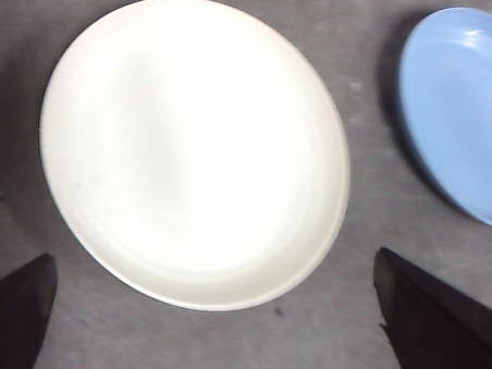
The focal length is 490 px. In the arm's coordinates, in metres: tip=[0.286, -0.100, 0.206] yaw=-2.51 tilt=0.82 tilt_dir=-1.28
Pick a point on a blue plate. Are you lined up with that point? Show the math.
Blue plate: pixel (483, 119)
Going straight down, the gripper lands at: (111, 317)
Error right in the picture ≈ 0.311 m
Error up in the picture ≈ 0.170 m
Picture right, in the arm's axes = (cos(yaw), sin(yaw)) = (cos(-2.51), sin(-2.51)) = (-0.807, -0.590)
Picture up, in the arm's axes = (-sin(yaw), cos(yaw)) = (0.590, -0.807)
Move = error right × picture right + error up × picture up = 0.311 × (-0.807, -0.590) + 0.170 × (0.590, -0.807) = (-0.151, -0.321) m
Target = tip + move = (0.286, -0.100) + (-0.151, -0.321) = (0.135, -0.421) m
Length of the move = √((-0.151)² + (-0.321)²) = 0.355 m
Lined up (within 0.02 m)? 0.355 ≥ 0.02, so no
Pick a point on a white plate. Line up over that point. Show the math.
White plate: pixel (195, 151)
Going straight down, the gripper lands at: (111, 317)
Error right in the picture ≈ 0.047 m
Error up in the picture ≈ 0.105 m
Picture right, in the arm's axes = (cos(yaw), sin(yaw)) = (cos(-2.51), sin(-2.51)) = (-0.807, -0.590)
Picture up, in the arm's axes = (-sin(yaw), cos(yaw)) = (0.590, -0.807)
Move = error right × picture right + error up × picture up = 0.047 × (-0.807, -0.590) + 0.105 × (0.590, -0.807) = (0.024, -0.112) m
Target = tip + move = (0.286, -0.100) + (0.024, -0.112) = (0.310, -0.212) m
Length of the move = √(0.024² + (-0.112)²) = 0.115 m
Already lined up (within 0.02 m)? 0.115 ≥ 0.02, so no
